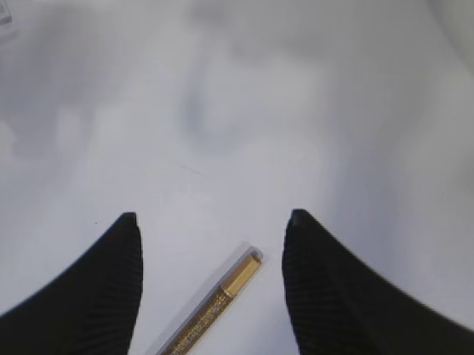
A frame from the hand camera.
Input: to point at the gold glue tube located at (214,307) how must the gripper move in left right and up down
Roughly is fine.
Output: Right: 0 in / down: 7 in.
Input: Advance the TCP 2.8 in along its approach direction: would it remain short of the gold glue tube located at (214,307)? (yes/no)
Output: Yes.
